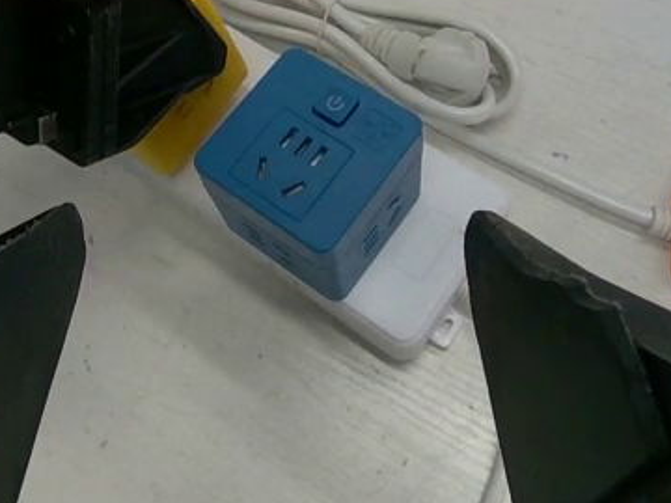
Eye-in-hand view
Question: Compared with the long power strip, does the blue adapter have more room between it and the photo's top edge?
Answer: No.

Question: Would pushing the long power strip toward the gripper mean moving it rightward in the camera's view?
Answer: No.

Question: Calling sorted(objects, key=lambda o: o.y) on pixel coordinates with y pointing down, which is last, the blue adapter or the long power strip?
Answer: The long power strip.

